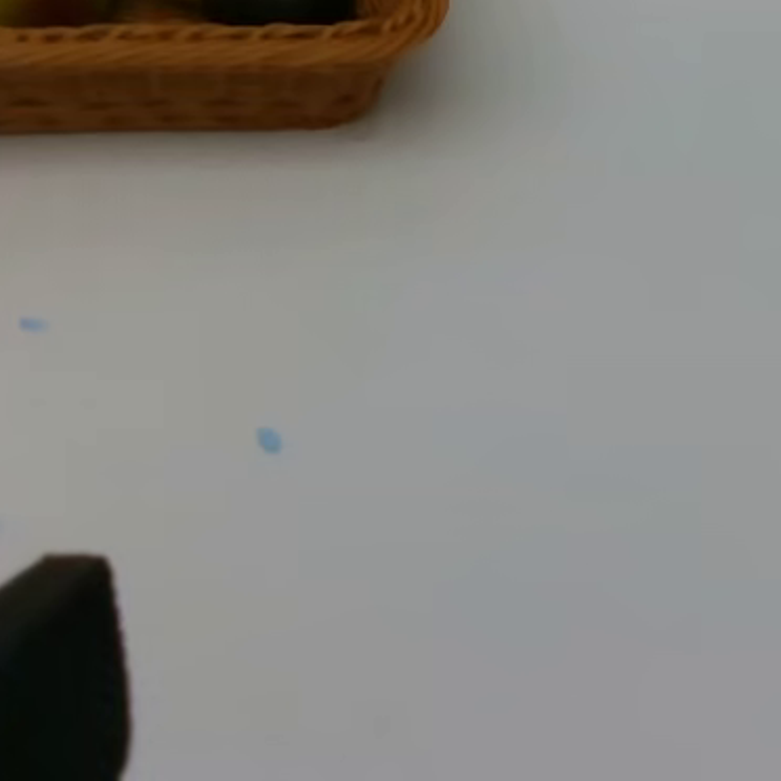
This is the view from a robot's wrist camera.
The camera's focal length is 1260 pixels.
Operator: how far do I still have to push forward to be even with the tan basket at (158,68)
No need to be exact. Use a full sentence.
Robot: The tan basket at (158,68) lies ahead of the gripper tips, along the gripper axis, by 15 inches.
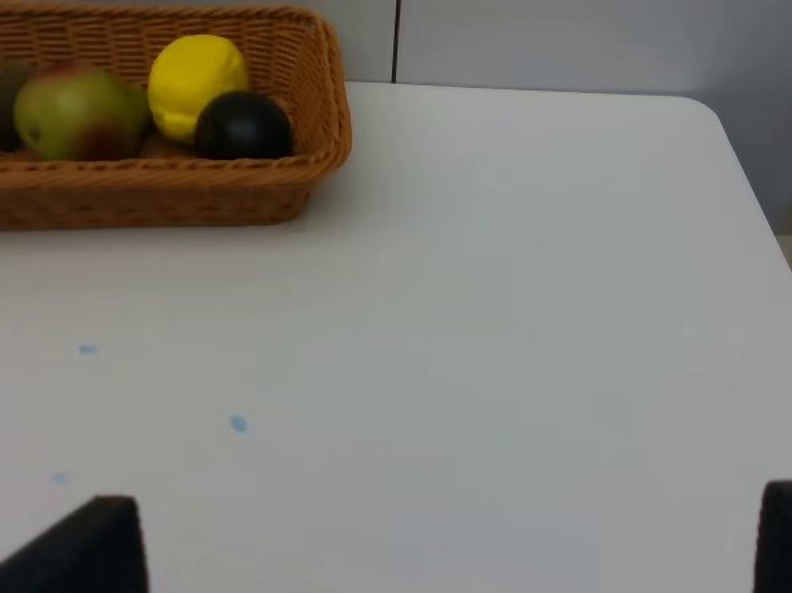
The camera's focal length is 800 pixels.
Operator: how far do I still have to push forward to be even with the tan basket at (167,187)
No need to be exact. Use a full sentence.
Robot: The tan basket at (167,187) lies ahead of the gripper tips, along the gripper axis, by 15 inches.
